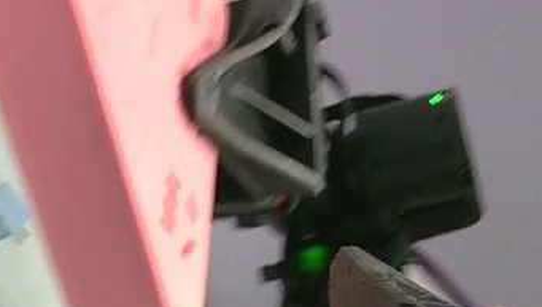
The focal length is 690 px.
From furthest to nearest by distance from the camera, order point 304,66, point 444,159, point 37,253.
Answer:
point 37,253 → point 444,159 → point 304,66

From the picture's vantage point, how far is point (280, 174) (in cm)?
25.1

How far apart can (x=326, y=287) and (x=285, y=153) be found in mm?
136

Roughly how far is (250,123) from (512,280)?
0.625m

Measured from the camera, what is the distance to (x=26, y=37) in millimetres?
159

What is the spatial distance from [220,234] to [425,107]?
20.55 inches

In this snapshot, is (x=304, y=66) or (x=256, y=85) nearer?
(x=256, y=85)

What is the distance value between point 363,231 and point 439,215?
39 millimetres

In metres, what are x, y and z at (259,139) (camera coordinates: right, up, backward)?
(-0.005, 0.005, -0.246)

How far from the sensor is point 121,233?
17.2 cm

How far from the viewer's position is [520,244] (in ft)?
2.546

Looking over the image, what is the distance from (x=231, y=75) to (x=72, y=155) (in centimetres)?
8.0

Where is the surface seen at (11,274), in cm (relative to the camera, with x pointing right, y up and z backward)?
(-24.9, -11.7, -62.6)

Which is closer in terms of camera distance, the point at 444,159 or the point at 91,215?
the point at 91,215

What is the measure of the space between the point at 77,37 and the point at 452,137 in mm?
231

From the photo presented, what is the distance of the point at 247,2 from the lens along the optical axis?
0.972 ft

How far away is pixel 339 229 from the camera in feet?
1.247

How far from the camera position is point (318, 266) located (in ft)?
1.230

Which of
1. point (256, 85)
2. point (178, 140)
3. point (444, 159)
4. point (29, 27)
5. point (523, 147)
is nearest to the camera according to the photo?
point (29, 27)

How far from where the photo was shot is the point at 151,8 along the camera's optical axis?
0.197 m

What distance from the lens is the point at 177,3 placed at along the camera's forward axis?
0.716 feet

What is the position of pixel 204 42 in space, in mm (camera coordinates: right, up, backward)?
(-24, 38, -238)

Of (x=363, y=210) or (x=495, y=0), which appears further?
(x=495, y=0)
